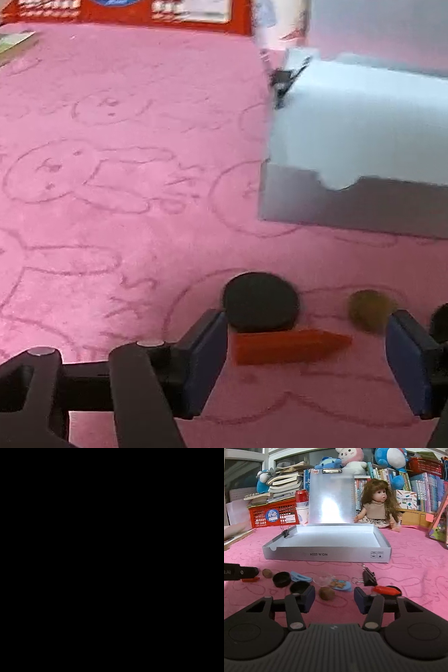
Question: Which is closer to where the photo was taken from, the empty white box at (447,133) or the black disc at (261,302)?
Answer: I'd say the black disc.

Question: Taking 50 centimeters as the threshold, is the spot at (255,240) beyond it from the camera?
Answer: no

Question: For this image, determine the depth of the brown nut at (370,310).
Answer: Its depth is about 19.9 centimeters.

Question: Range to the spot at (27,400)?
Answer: The camera is 7.8 centimeters from the spot at (27,400).

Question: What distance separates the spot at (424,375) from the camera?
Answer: I'd say 9.3 centimeters.

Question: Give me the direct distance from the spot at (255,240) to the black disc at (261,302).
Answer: 5.2 centimeters or so.

